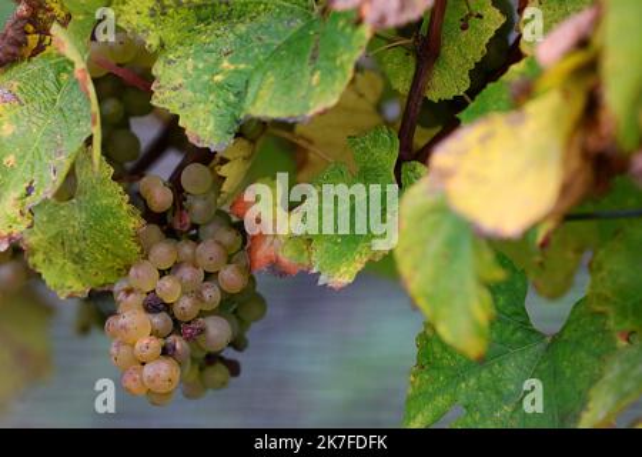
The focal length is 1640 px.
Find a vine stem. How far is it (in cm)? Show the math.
Location: (123, 73)
Endpoints: (92, 57), (151, 90)
Size in the image = √((151 - 92)² + (90 - 57)²) = 68 px
Real size ≈ 3.3 cm
Depth = focal length · real size / size in the image = 1640 · 3.3 / 68 = 79.6 cm
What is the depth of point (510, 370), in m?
0.730
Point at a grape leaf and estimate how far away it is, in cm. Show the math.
Location: (511, 369)
Endpoints: (408, 396), (614, 342)
Size in the image = √((614 - 408)² + (396 - 342)²) = 213 px
Real size ≈ 9.4 cm
Depth = focal length · real size / size in the image = 1640 · 9.4 / 213 = 72.4 cm
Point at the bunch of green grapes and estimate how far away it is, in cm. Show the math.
Location: (183, 296)
Endpoints: (166, 402), (203, 167)
Size in the image = √((203 - 166)² + (402 - 167)²) = 238 px
Real size ≈ 11.5 cm
Depth = focal length · real size / size in the image = 1640 · 11.5 / 238 = 79.2 cm
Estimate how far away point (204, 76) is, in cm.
71.9
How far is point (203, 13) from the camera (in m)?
0.735
